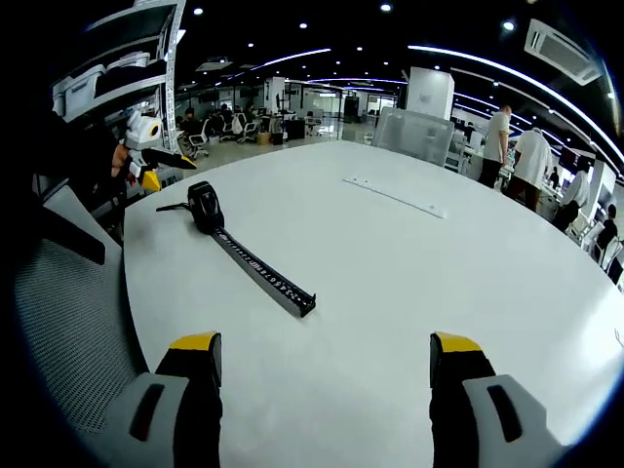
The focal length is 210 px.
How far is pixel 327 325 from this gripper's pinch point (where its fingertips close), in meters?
0.101

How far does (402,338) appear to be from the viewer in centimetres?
20.4

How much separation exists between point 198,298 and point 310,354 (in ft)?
0.532

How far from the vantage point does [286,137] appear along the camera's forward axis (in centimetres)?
454.1

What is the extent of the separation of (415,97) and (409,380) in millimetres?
5566

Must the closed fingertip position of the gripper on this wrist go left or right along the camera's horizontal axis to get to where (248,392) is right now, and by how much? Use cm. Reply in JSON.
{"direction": "left", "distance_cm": 7.2}

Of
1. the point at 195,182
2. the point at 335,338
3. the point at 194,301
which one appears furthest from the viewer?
the point at 195,182

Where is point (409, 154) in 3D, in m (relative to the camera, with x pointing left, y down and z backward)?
(-0.505, -0.481, -1.024)

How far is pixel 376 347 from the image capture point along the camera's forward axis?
0.197m

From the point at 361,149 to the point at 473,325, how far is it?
3.188ft

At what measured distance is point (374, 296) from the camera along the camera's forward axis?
10.04 inches

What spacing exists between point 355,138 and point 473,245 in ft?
15.969

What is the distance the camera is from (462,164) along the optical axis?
2313 mm

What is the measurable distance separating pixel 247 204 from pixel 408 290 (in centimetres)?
37.2

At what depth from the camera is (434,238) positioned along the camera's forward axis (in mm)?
369

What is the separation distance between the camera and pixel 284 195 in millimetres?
486

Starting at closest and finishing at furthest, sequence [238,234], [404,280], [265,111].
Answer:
[404,280] < [238,234] < [265,111]

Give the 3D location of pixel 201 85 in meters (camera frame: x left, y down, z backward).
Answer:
(3.830, -4.995, -4.460)

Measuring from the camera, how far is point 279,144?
170.07 inches

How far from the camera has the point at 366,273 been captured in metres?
0.289

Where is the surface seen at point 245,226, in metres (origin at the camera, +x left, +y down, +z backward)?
(0.140, -0.024, -0.372)

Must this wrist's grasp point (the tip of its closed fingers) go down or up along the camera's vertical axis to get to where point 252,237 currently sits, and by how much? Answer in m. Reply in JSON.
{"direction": "up", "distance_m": 0.065}

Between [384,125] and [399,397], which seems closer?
[399,397]

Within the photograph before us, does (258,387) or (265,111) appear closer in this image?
(258,387)

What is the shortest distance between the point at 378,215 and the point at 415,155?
81.7cm

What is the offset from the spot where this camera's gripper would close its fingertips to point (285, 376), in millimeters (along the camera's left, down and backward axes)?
(38, 72, -42)
